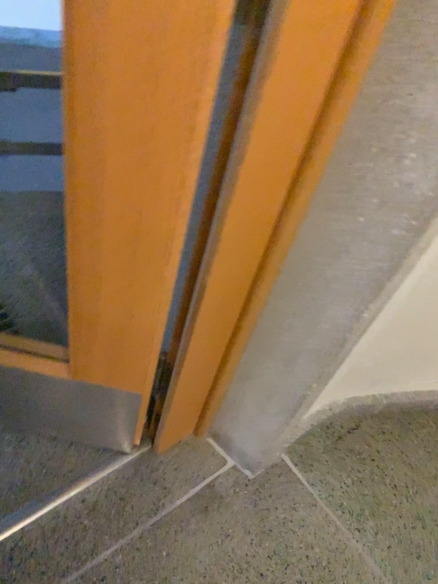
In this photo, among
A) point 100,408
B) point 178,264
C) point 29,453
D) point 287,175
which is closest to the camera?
point 287,175

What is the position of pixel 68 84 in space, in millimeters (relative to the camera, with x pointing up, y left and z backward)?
(226, 168, -547)

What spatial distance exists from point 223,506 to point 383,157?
38.0 inches

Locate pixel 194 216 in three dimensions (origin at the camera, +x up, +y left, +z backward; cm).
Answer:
(10, 4, -72)

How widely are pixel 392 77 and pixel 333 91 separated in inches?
2.8

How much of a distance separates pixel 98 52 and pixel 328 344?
23.8 inches

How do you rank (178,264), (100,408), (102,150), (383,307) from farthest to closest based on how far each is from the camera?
(100,408), (383,307), (178,264), (102,150)

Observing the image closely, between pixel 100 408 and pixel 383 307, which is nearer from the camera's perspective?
pixel 383 307

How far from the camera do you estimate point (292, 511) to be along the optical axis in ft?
4.16

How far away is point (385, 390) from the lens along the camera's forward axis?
1.47 meters

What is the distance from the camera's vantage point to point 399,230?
2.23 feet

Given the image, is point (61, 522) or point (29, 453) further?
point (29, 453)

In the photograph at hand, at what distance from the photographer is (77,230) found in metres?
0.73

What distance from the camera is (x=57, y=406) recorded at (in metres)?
1.16

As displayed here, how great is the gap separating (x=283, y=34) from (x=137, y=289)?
45 centimetres

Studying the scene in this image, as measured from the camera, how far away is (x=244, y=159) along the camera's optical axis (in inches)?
25.0

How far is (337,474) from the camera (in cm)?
136

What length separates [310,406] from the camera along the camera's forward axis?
1.05m

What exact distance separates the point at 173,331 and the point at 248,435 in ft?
1.34

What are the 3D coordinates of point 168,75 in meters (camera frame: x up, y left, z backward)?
(0.23, 0.06, -0.54)

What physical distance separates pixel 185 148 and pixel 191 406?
0.75 m

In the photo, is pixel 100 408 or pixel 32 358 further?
pixel 100 408

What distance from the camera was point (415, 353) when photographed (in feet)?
4.31
